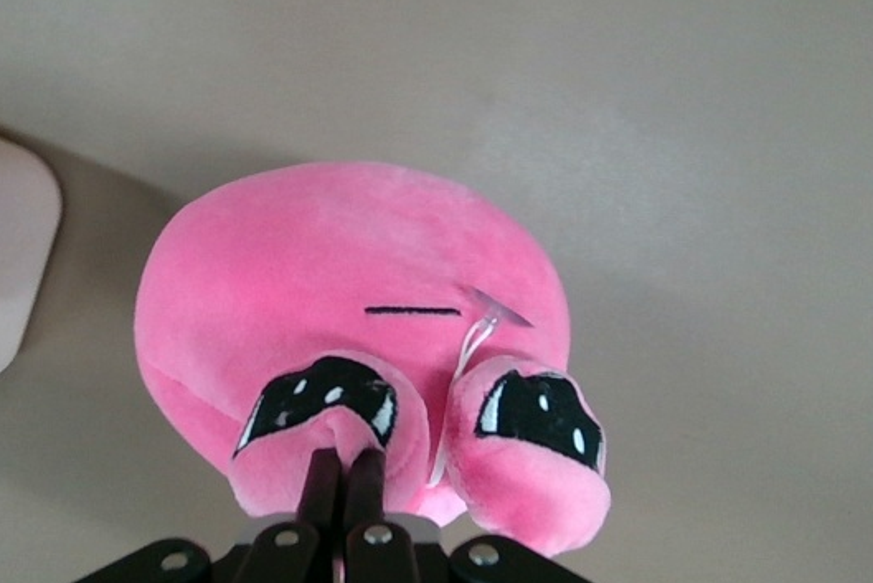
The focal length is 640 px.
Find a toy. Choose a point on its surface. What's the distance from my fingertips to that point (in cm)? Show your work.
Where the fingertips would meet: at (348, 484), depth ≈ 16.4 cm
Toy: at (344, 306), depth ≈ 21.0 cm
Ahead = object depth - fingertip depth = 21.0 - 16.4 = 4.6 cm
Right of the fingertips ≈ -0.4 cm
Down from the fingertips ≈ -4.2 cm
Distance = √(ahead² + right² + down²) = √(4.6² + (-0.4)² + (-4.2)²) = 6.2 cm
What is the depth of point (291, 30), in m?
0.475
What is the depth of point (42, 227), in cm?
46.1
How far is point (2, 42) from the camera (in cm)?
48.5
